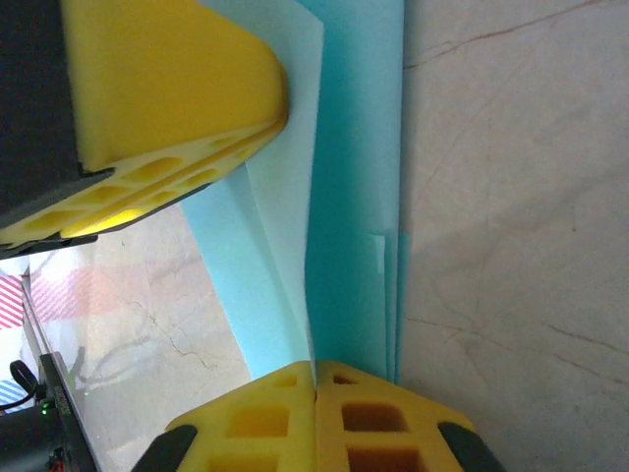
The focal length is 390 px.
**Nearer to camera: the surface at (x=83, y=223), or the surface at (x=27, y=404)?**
surface at (x=83, y=223)

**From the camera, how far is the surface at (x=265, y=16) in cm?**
9.5

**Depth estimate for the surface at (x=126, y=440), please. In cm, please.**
23.1

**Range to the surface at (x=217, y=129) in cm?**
6.8

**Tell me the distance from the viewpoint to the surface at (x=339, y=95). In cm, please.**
8.6

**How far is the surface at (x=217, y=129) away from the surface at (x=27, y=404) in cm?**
44.3

